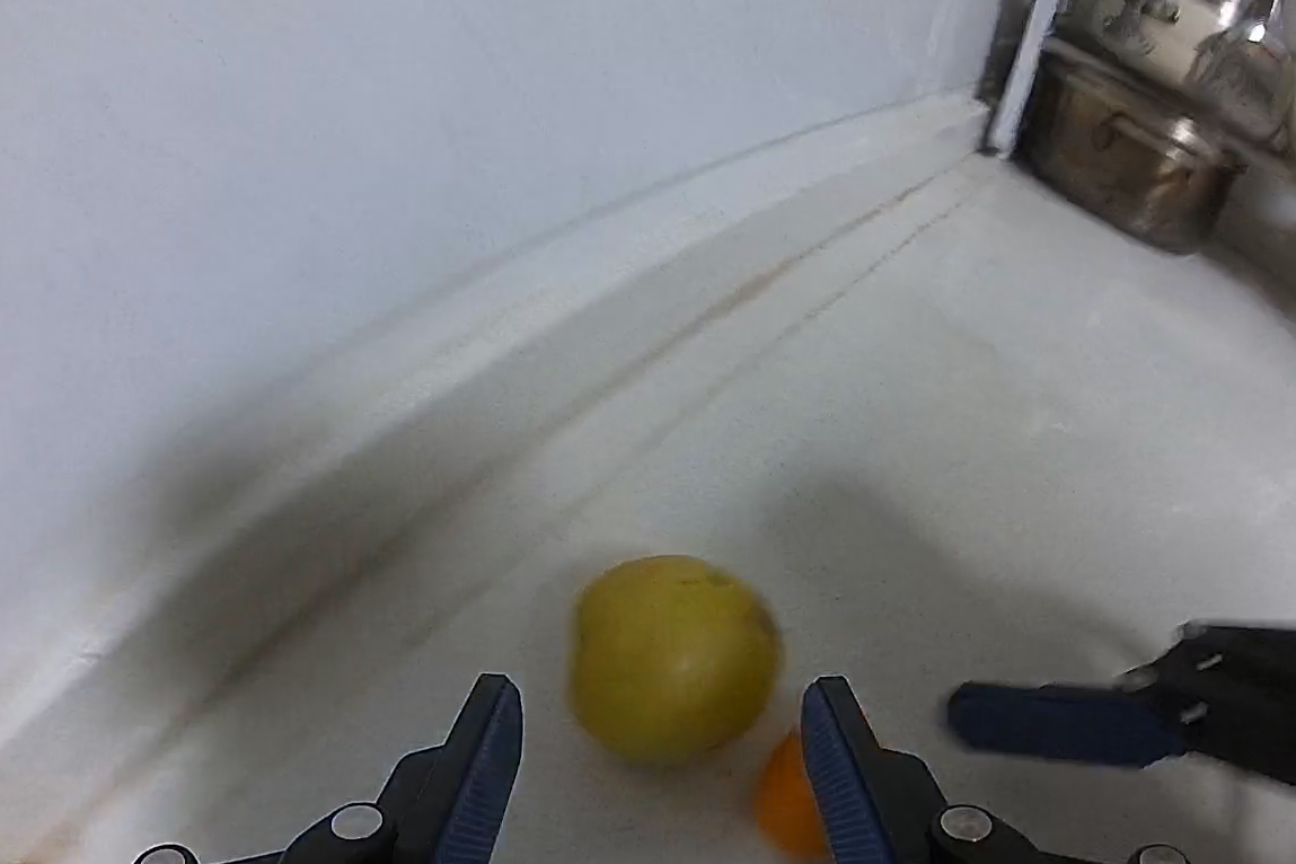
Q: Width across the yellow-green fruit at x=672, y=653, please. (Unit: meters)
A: Just about 0.04 m.
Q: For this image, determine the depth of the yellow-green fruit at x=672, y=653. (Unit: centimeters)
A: Depth: 14 cm.
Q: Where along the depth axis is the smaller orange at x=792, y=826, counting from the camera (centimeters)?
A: Approximately 14 cm.
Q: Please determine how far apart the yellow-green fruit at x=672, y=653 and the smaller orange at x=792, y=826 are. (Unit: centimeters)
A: I'd say 5 cm.
